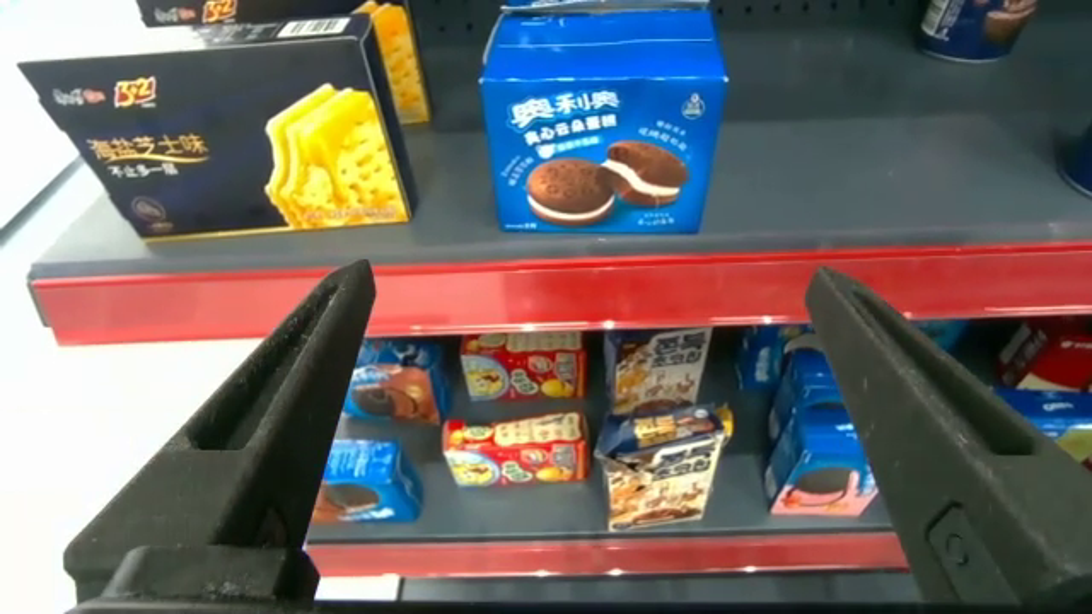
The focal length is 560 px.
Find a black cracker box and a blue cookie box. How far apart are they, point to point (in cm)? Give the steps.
Black cracker box: at (256, 139), depth: about 28.1 cm
Blue cookie box: at (601, 116), depth: about 25.7 cm
Offset across the image: about 17.4 cm
Depth offset = 28.1 - 25.7 = 2.4 cm
Distance = sqrt(offset across the image^2 + depth offset^2) = sqrt(17.4^2 + 2.4^2) = 17.6 cm
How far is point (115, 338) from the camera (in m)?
0.320
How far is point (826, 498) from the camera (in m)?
0.569
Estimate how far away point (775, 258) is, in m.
0.294
